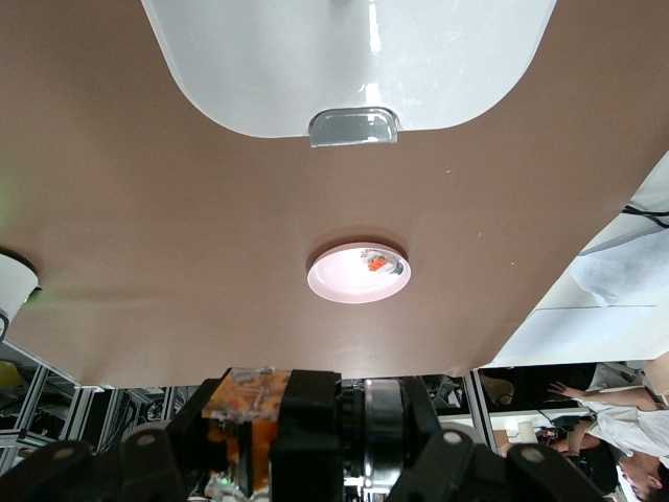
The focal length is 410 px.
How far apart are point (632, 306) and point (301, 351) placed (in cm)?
80.3

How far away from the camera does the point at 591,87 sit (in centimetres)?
44.9

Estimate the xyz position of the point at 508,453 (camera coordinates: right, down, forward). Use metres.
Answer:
(0.045, 0.052, 0.106)

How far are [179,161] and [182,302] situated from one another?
0.384 meters

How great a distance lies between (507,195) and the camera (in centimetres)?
59.0

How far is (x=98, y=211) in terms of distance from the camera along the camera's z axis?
57.1cm

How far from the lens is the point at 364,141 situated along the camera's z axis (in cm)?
29.5

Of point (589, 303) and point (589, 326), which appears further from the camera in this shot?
point (589, 326)

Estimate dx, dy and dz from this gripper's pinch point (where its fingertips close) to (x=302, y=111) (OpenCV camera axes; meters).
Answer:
(-0.014, -0.161, 0.113)

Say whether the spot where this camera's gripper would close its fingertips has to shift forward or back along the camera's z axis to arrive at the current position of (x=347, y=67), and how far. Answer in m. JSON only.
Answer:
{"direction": "forward", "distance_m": 0.088}

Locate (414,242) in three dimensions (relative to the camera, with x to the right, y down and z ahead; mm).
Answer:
(128, -22, 676)

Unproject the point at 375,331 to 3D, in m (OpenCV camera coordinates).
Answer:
(0.091, 0.180, 0.968)

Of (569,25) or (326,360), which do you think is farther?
(326,360)

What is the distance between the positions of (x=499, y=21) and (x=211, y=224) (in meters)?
0.478

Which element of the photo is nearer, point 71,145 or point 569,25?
point 569,25

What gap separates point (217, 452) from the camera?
127 mm

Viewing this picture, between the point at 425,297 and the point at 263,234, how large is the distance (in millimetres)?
379

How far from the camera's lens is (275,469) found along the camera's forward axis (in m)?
0.114

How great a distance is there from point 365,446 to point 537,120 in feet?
1.573

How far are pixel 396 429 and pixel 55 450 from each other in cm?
9.4

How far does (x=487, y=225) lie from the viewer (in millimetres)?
648

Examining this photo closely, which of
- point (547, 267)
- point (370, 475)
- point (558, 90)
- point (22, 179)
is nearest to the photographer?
point (370, 475)

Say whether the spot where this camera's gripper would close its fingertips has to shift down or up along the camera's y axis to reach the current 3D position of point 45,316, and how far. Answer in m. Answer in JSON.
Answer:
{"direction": "down", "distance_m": 0.062}

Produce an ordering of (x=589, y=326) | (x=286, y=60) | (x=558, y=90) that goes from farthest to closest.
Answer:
1. (x=589, y=326)
2. (x=558, y=90)
3. (x=286, y=60)

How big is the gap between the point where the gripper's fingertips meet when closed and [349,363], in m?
1.002

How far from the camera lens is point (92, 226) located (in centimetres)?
59.6

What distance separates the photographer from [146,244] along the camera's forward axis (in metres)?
0.640
